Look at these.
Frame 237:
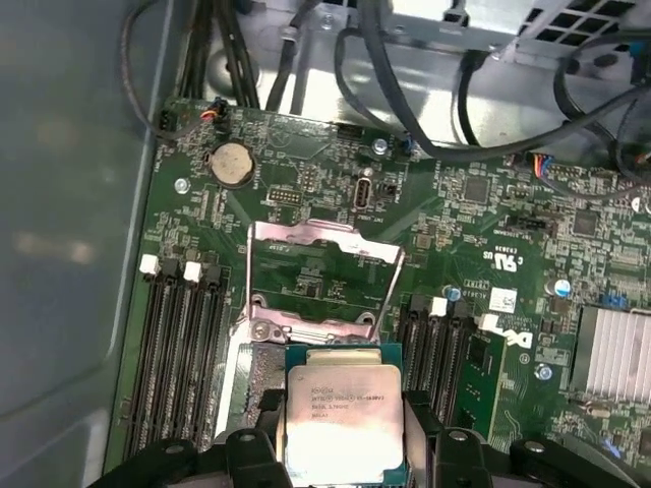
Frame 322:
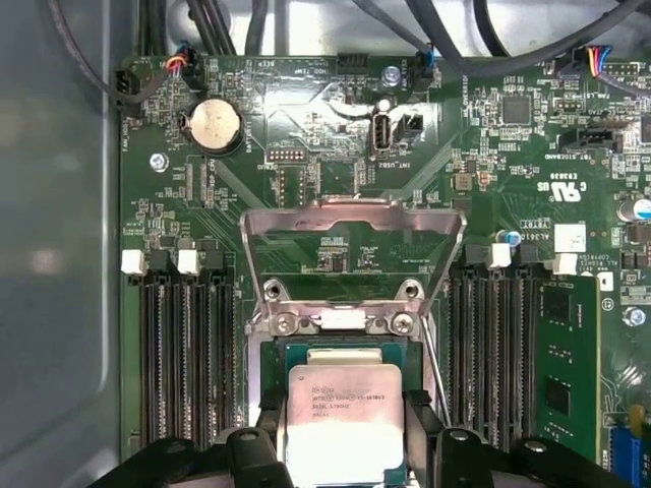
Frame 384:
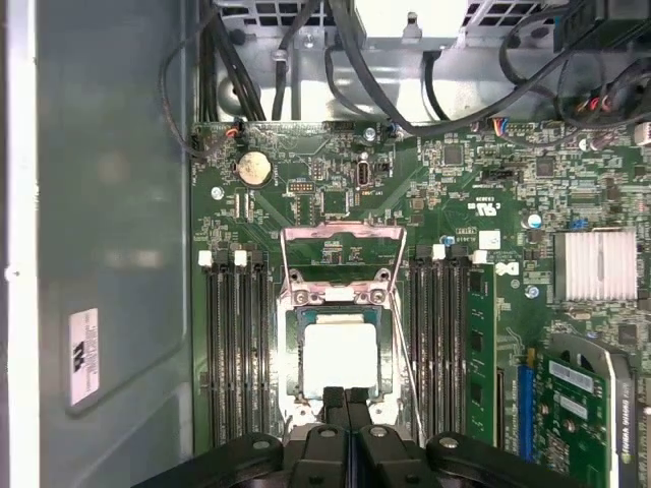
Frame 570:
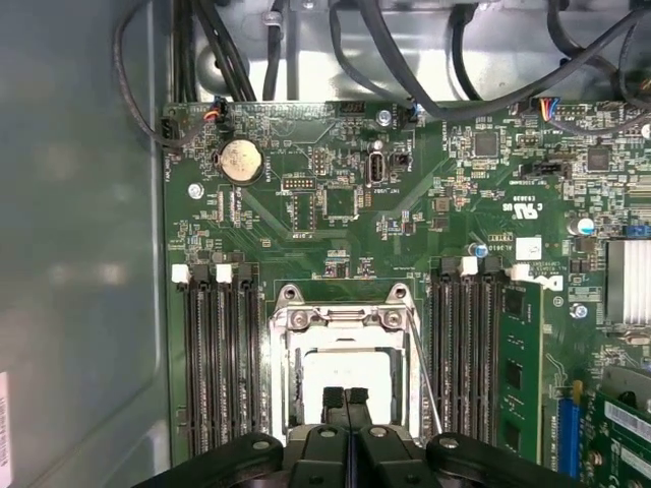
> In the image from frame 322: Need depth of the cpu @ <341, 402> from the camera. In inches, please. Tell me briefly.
The cpu @ <341, 402> appears at a camera distance of 5.8 in.
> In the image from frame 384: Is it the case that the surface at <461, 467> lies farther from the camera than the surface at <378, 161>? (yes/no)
no
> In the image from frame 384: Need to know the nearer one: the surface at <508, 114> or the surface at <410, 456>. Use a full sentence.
Between the surface at <508, 114> and the surface at <410, 456>, the one more in the foreground is the surface at <410, 456>.
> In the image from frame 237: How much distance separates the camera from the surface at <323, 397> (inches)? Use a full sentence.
Measured from the camera, the surface at <323, 397> is 6.0 in away.
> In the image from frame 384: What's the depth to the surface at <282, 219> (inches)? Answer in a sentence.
The camera's distance to the surface at <282, 219> comes out to 9.8 in.
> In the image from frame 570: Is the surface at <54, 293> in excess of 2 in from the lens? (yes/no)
yes
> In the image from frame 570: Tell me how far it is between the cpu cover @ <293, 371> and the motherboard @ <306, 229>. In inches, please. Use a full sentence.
Taking depth into account, the cpu cover @ <293, 371> and the motherboard @ <306, 229> are 2.8 in apart.
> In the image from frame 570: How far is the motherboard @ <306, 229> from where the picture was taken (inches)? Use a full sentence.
Relative to the camera, the motherboard @ <306, 229> sits at a depth of 8.0 in.
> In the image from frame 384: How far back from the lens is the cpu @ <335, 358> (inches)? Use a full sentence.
The cpu @ <335, 358> has a depth from the camera of 9.5 in.
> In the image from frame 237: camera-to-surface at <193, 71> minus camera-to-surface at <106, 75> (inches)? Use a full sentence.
The camera's distance to the surface at <193, 71> is greater than its distance to the surface at <106, 75> by 2.4 in.
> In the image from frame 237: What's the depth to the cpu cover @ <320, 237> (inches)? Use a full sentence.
The z-distance from the camera to the cpu cover @ <320, 237> is 7.9 in.
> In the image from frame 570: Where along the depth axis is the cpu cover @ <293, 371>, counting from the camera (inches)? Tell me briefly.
The cpu cover @ <293, 371> sits 8.0 in from the camera.
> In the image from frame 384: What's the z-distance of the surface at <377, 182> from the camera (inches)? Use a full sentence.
Relative to the camera, the surface at <377, 182> sits at a depth of 9.9 in.
